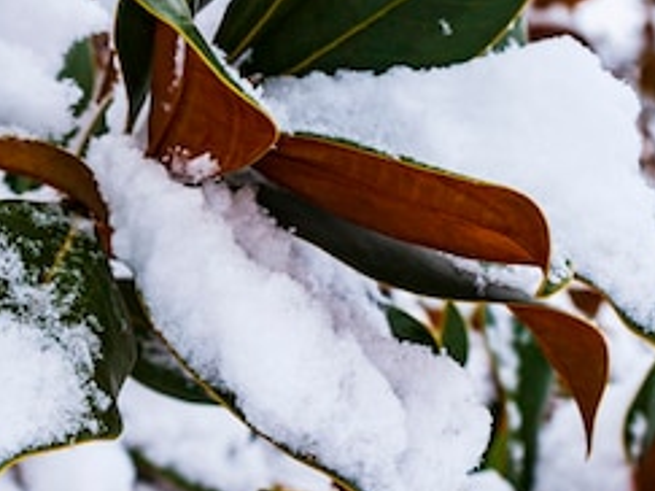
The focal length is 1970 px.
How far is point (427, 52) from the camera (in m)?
0.698
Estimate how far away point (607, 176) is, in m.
0.671
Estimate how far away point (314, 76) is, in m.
0.702
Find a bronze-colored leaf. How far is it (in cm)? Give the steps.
Location: (411, 200)
Opposite edges: (268, 155), (548, 244)
Size in pixels = √((548 − 268)² + (244 − 155)²) = 294 px
True size ≈ 9.5 cm
Distance from the camera = focal length × true size ÷ size in pixels = 1970 × 9.5 ÷ 294 = 63.7 cm
